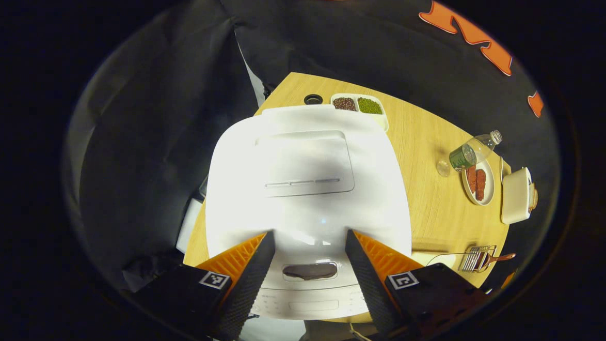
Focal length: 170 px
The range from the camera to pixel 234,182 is 167 millimetres.
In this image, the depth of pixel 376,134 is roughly 180 millimetres.
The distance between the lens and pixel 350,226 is 144 millimetres.
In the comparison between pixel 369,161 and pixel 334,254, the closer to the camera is pixel 334,254.
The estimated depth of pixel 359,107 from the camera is 415 millimetres.
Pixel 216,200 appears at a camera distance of 159 millimetres.
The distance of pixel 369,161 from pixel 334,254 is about 115 millimetres.
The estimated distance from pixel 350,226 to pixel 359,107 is 393 millimetres.
